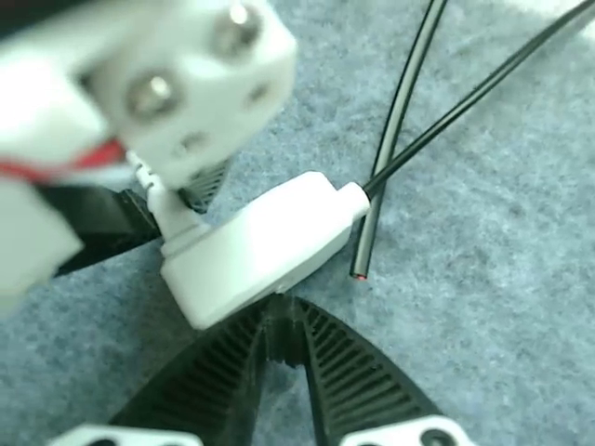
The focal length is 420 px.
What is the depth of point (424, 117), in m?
0.143
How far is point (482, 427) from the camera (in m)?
0.129
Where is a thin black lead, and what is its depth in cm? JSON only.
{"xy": [468, 100], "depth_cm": 14.2}
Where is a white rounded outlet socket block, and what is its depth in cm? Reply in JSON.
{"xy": [261, 245], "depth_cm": 11.5}
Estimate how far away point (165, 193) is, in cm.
12.2
